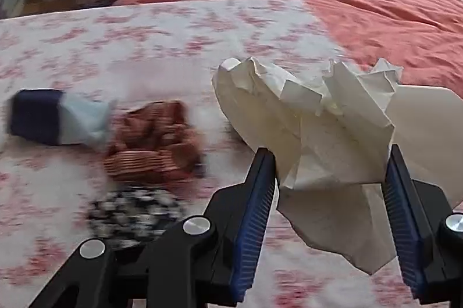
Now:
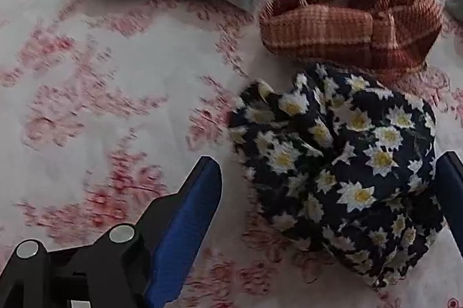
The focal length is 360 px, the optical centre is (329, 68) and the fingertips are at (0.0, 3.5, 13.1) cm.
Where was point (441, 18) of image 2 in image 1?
[200, 148]
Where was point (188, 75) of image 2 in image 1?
[71, 194]
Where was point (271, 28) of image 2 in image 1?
[106, 165]
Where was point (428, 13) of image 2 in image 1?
[191, 146]
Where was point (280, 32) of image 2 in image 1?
[111, 167]
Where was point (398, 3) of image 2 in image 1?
[175, 141]
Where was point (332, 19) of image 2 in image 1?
[134, 158]
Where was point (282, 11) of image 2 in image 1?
[110, 155]
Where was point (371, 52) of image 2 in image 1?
[158, 173]
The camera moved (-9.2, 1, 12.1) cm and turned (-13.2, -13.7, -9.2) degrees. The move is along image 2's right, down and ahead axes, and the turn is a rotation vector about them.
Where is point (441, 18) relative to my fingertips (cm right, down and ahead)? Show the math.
In image 1: (200, 148)
Lens distortion: too large to triangulate
Depth by eye ≈ 16.6 cm
Right of the camera ≈ 5.4 cm
Down from the camera ≈ -2.4 cm
Offset = (right, down, depth) - fingertips = (5.4, -2.4, 16.6) - (0.0, 3.5, 13.1) = (5.4, -5.9, 3.5) cm
Between the fingers? no
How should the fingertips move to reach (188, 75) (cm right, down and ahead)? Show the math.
In image 1: (71, 194)
Lens distortion: too large to triangulate
Depth by eye ≈ 16.0 cm
Right of the camera ≈ -6.7 cm
Down from the camera ≈ 0.4 cm
Offset = (right, down, depth) - fingertips = (-6.7, 0.4, 16.0) - (0.0, 3.5, 13.1) = (-6.7, -3.1, 2.9) cm
Between the fingers? no
